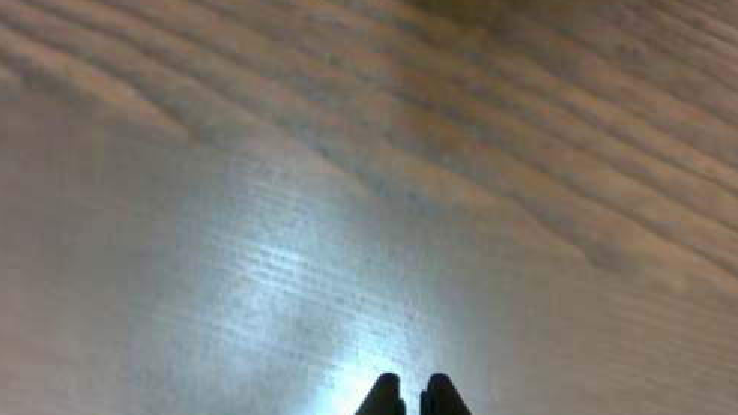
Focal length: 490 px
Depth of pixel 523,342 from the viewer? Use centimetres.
Looks like 19.9 centimetres.
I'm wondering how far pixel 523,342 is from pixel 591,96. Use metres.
0.102 metres or so.
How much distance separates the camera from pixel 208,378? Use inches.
Its depth is about 8.3 inches.
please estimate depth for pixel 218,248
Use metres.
Estimated at 0.197 metres.
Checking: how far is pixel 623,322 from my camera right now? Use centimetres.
Maybe 19.4 centimetres.
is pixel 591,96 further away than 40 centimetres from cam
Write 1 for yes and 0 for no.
0
